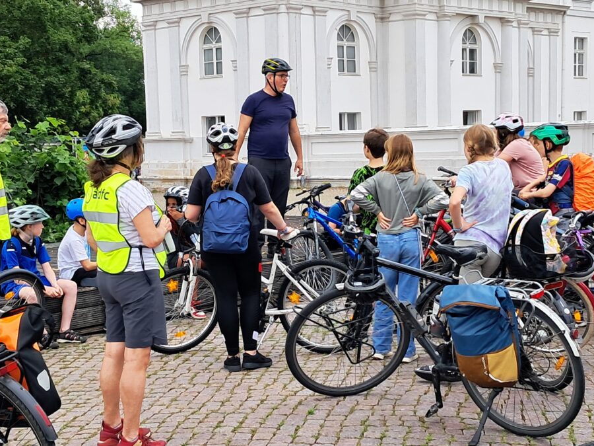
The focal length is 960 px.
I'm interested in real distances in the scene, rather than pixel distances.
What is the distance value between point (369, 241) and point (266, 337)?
2.37 m

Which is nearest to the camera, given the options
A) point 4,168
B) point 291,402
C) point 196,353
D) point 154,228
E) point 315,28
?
point 154,228

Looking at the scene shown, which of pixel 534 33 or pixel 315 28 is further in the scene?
pixel 534 33

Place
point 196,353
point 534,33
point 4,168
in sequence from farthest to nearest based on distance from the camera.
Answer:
1. point 534,33
2. point 4,168
3. point 196,353

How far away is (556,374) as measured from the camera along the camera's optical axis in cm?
540

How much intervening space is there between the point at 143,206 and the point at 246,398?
1961 mm

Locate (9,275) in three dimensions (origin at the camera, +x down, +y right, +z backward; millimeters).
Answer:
(442, -2434, -8102)

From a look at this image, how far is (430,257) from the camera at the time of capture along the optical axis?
340 inches

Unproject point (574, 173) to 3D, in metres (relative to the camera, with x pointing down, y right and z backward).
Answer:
(-0.44, 2.46, -8.54)

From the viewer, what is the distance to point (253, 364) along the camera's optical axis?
727 cm

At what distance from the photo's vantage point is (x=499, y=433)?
5.57 metres

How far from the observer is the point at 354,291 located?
611cm

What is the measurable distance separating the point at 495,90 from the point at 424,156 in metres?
13.8

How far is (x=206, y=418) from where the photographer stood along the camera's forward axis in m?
6.08

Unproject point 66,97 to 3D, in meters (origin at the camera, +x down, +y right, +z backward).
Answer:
(-6.06, -11.11, -46.24)

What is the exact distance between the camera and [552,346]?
5.40 m

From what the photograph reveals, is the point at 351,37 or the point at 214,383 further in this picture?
the point at 351,37

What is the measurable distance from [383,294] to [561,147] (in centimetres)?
307

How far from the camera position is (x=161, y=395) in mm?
6714

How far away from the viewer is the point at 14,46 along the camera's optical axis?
1711 inches

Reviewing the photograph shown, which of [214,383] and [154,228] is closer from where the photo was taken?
[154,228]

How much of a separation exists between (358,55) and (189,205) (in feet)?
90.0

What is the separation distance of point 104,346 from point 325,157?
64.2 feet
